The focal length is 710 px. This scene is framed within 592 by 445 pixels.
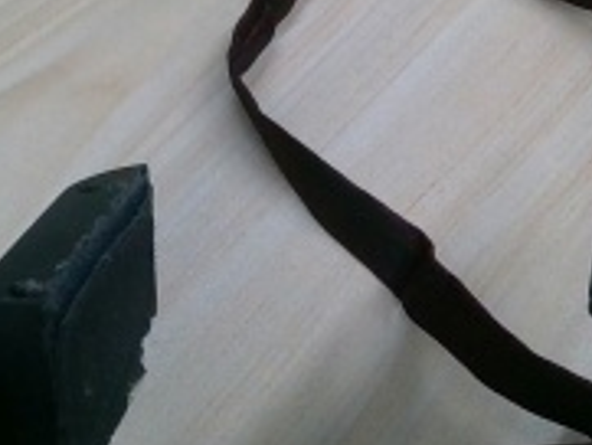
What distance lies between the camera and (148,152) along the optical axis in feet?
0.56

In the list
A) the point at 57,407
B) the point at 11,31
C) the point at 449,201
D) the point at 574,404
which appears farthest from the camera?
the point at 11,31

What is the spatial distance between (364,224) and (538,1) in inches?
3.38

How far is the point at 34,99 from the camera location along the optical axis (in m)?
0.18

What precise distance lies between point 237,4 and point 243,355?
94 mm

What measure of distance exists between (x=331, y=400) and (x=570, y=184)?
0.08 m

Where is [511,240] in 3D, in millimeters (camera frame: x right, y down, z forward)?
(49, 4, 160)

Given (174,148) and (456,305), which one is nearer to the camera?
(456,305)

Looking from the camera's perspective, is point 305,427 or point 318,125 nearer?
point 305,427

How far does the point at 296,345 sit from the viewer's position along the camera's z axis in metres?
0.15

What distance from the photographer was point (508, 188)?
6.52 inches

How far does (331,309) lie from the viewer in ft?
0.50

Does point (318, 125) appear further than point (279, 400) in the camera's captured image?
Yes

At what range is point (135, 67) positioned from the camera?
0.589 feet

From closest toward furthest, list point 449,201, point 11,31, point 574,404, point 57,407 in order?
point 57,407 → point 574,404 → point 449,201 → point 11,31

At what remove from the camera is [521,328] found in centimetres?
15.2

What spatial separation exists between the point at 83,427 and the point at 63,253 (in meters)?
0.02

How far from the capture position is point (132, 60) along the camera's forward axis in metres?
0.18

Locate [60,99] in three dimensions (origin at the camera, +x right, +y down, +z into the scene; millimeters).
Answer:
(-58, -31, 176)

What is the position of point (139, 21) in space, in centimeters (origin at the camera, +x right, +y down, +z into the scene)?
(-4.1, -5.3, 18.6)

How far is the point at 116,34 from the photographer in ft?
0.60

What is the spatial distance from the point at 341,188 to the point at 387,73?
38 mm

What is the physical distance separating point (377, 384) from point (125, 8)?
117mm
